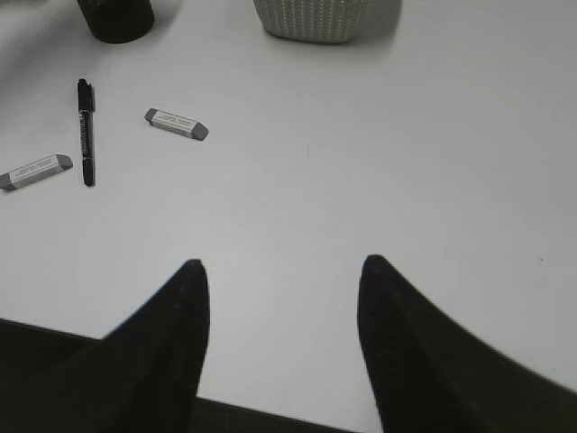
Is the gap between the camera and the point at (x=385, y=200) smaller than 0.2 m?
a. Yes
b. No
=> b. No
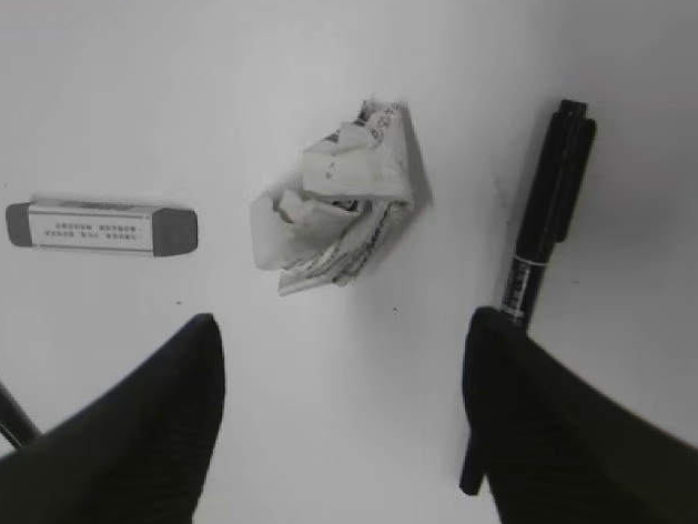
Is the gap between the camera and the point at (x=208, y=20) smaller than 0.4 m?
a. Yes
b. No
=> a. Yes
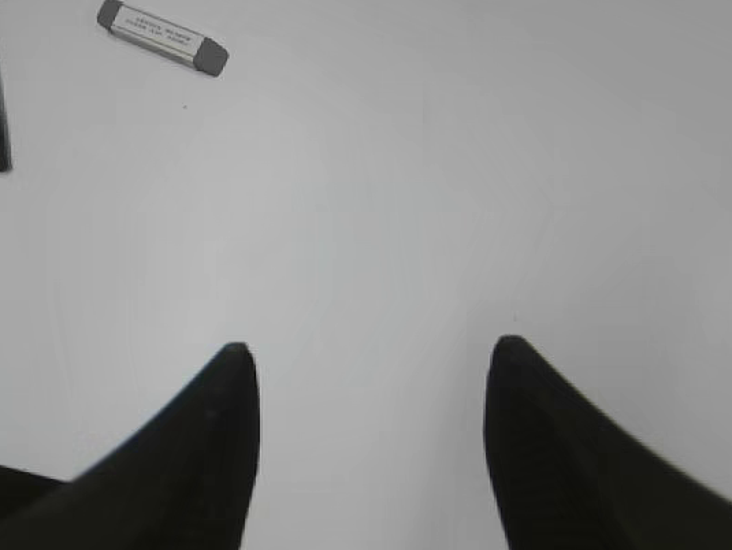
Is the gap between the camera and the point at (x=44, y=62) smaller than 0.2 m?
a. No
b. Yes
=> a. No
